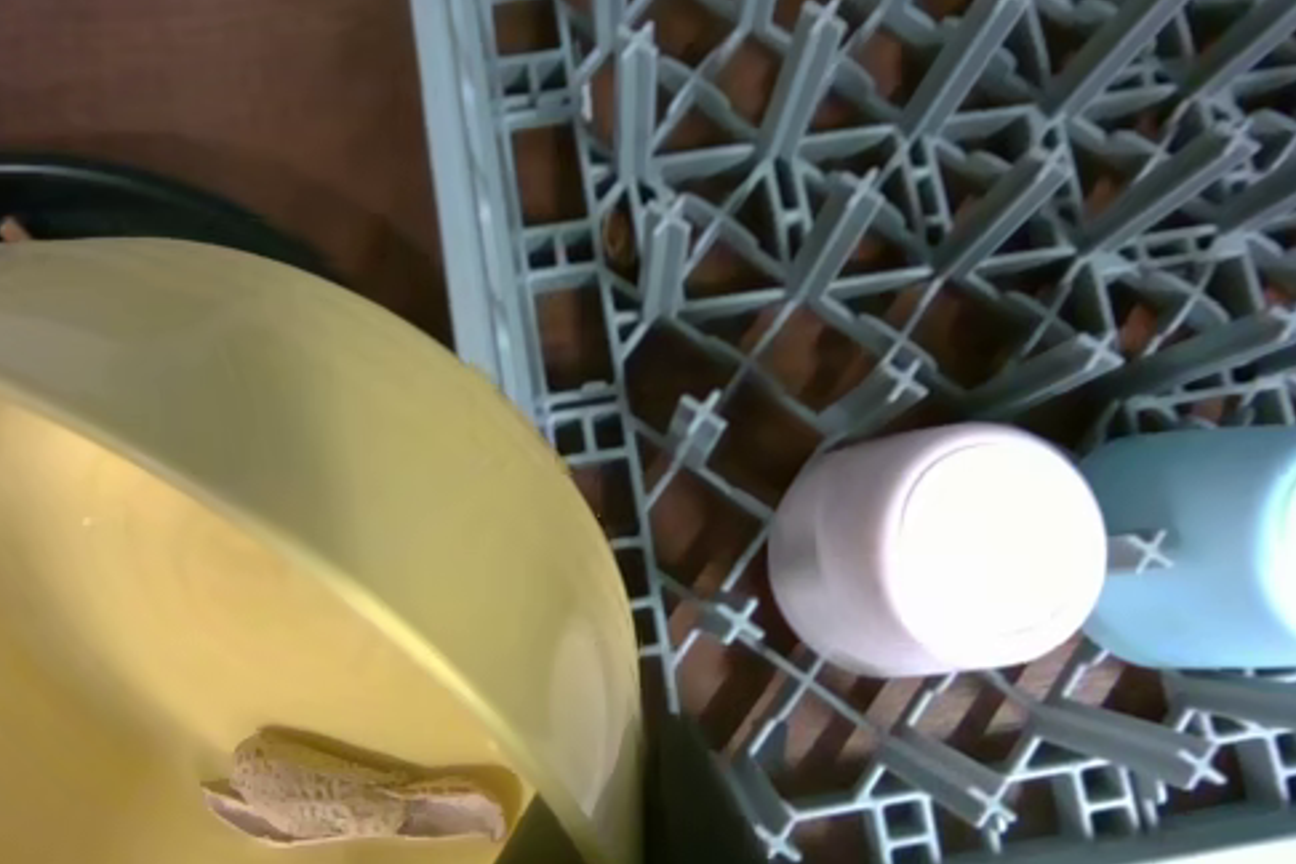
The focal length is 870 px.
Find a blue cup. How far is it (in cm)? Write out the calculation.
Position in the image: (1281, 542)
Edges: (1278, 428), (1286, 668)
Apparent size = sqrt((1286 - 1278)**2 + (668 - 428)**2) = 240 px
Physical size ~ 6.2 cm
Distance = focal length * physical size / apparent size = 870 * 6.2 / 240 = 22.5 cm
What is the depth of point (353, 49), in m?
0.343
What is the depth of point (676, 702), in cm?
28.9
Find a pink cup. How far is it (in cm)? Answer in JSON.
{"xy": [937, 550], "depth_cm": 20.0}
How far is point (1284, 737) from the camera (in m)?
0.294
